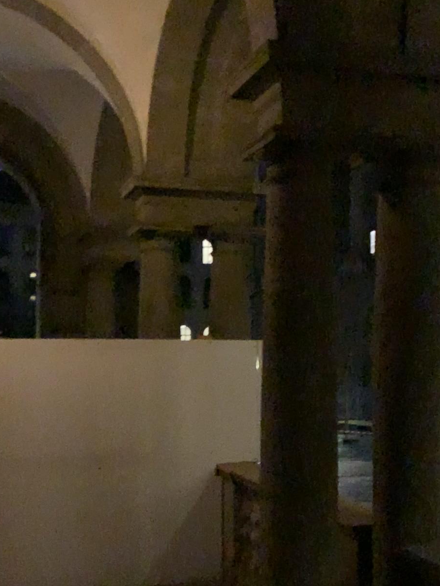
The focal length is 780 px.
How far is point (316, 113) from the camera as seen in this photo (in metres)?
4.10

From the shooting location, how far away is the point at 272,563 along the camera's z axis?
3.94 m

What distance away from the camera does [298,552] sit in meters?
3.89

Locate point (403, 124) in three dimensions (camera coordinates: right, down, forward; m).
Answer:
(0.98, -0.90, 4.24)

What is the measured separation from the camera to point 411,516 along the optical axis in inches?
161

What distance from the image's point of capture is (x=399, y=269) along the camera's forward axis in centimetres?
428

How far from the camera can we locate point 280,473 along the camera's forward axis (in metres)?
3.95

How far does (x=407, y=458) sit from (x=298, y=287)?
3.60 ft

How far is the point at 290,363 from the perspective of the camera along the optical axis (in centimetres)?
399

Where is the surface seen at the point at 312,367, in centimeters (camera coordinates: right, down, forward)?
(47, 38, 397)

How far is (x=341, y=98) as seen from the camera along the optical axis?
4.16 metres

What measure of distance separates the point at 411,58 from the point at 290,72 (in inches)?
28.6

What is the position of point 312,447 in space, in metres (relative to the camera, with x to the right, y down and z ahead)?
(0.47, 0.78, 3.93)

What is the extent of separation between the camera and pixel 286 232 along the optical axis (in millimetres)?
4063
